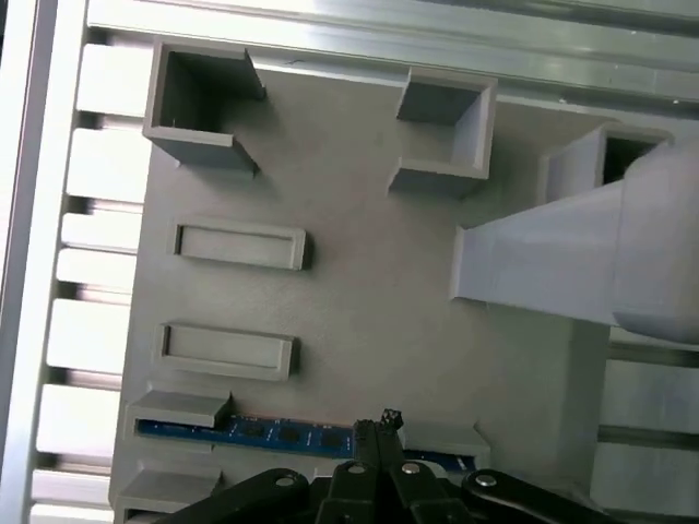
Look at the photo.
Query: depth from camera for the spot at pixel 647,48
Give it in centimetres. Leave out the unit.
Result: 20.4
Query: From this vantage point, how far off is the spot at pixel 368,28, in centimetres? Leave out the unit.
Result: 20.1
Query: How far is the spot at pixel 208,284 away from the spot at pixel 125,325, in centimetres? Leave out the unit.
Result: 4.5
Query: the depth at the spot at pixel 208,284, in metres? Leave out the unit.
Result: 0.192
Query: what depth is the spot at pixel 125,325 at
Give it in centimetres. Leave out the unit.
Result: 19.7
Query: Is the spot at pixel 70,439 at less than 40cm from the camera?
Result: yep
